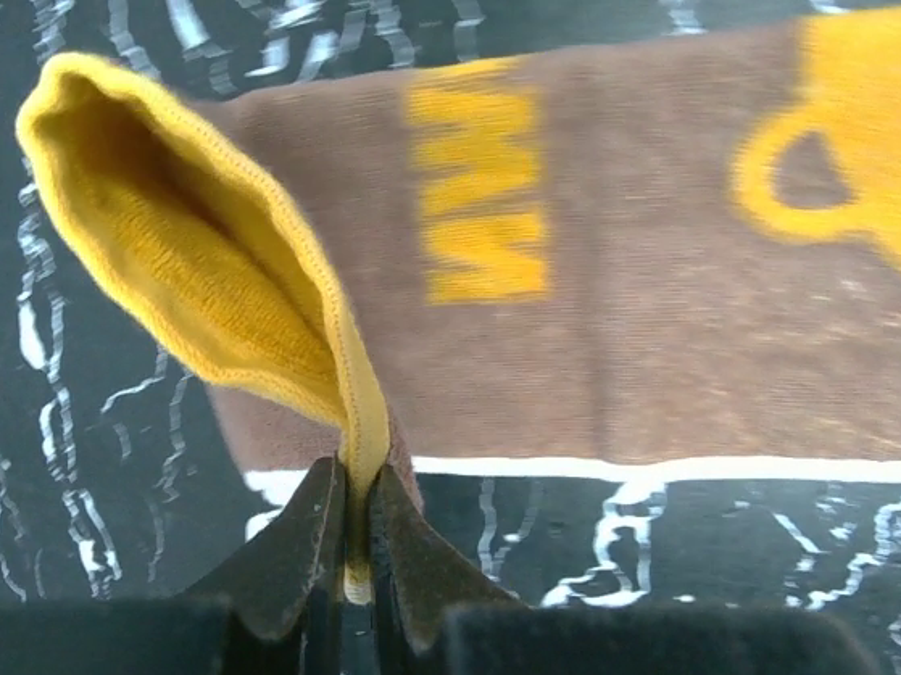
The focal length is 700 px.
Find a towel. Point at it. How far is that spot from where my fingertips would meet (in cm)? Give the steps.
Where the fingertips would meet: pixel (358, 475), depth ≈ 14.9 cm
Towel: pixel (663, 250), depth ≈ 20.4 cm
Ahead = object depth - fingertip depth = 20.4 - 14.9 = 5.5 cm
Right of the fingertips ≈ 8.9 cm
Down from the fingertips ≈ -5.9 cm
Distance = sqrt(ahead^2 + right^2 + down^2) = sqrt(5.5^2 + 8.9^2 + (-5.9)^2) = 12.0 cm
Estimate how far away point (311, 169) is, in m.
0.227
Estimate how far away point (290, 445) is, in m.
0.261
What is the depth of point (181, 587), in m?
0.303
